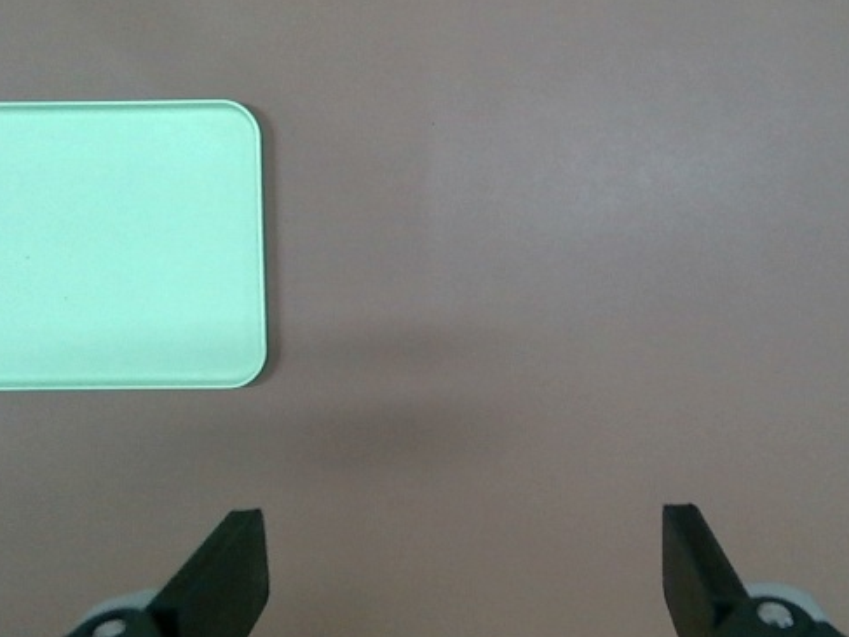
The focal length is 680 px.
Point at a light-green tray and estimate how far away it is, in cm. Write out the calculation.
Pixel: (105, 220)
Edges: (104, 104), (107, 388)
Apparent span = √((107 - 104)² + (388 - 104)²) = 284 px
Real span ≈ 26.8 cm
Distance from the camera = focal length · real span / apparent span = 680 · 26.8 / 284 = 64.2 cm
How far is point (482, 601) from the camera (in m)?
0.651
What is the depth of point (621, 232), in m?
0.631
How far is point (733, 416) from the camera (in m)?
0.640
